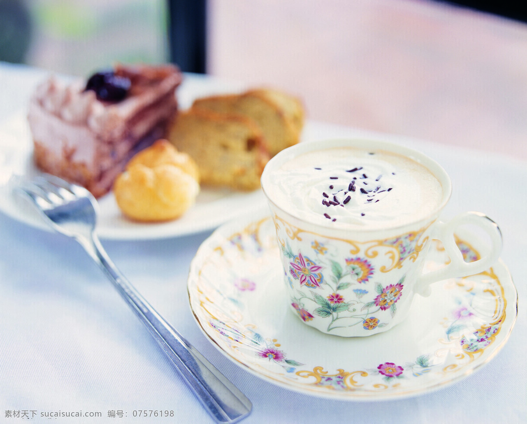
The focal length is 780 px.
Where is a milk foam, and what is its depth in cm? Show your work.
Position in the image: (356, 188)
Endpoints: (274, 183), (442, 193)
Apparent size = sqrt((442 - 274)^2 + (193 - 183)^2) = 168 px
Real size ≈ 7.4 cm
Distance = focal length * real size / apparent size = 780 * 7.4 / 168 = 34.4 cm
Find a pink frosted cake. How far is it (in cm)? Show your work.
Position in the image: (100, 121)
Endpoints: (34, 156), (181, 79)
Apparent size = sqrt((181 - 34)^2 + (156 - 79)^2) = 166 px
Real size ≈ 11.0 cm
Distance = focal length * real size / apparent size = 780 * 11.0 / 166 = 51.7 cm
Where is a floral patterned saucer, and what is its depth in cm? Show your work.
Position in the image: (340, 361)
Endpoints: (190, 300), (501, 345)
Apparent size = sqrt((501 - 190)^2 + (345 - 300)^2) = 314 px
Real size ≈ 13.7 cm
Distance = focal length * real size / apparent size = 780 * 13.7 / 314 = 34.0 cm
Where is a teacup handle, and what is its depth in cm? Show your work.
Position in the image: (457, 255)
Endpoints: (417, 293), (492, 220)
Apparent size = sqrt((492 - 417)^2 + (293 - 220)^2) = 105 px
Real size ≈ 4.5 cm
Distance = focal length * real size / apparent size = 780 * 4.5 / 105 = 33.4 cm
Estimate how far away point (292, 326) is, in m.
0.349
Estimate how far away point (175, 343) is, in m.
0.336
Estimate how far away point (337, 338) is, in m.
0.341
